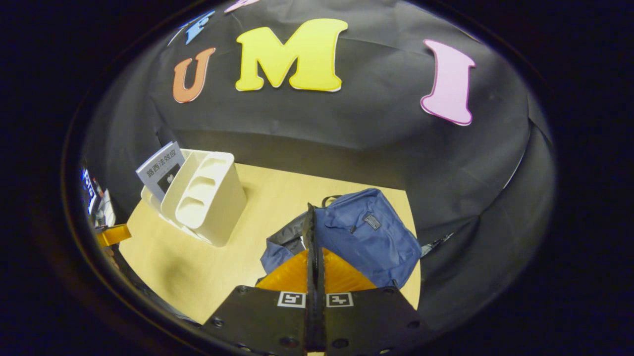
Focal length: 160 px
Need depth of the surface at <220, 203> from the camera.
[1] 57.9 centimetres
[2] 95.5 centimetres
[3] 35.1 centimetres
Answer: [3]
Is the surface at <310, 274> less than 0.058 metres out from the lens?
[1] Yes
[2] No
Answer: [2]
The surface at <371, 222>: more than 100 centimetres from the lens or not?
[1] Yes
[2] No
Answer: [2]
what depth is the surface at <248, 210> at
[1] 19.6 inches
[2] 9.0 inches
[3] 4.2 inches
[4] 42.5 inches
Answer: [1]
